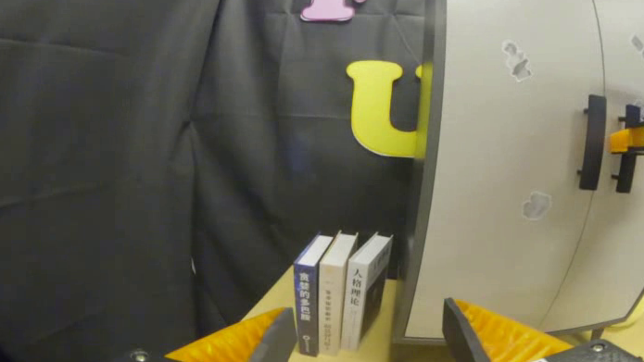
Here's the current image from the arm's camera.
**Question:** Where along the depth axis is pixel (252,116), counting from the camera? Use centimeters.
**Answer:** 88.9

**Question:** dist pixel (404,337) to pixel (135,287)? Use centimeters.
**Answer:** 70.3

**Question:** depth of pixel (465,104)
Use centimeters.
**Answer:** 34.4

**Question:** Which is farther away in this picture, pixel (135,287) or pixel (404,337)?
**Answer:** pixel (135,287)

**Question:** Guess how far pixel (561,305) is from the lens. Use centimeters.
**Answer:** 35.1

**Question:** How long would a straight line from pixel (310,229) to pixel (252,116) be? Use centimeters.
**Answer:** 44.6

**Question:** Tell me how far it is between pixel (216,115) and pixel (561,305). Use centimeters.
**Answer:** 104.7

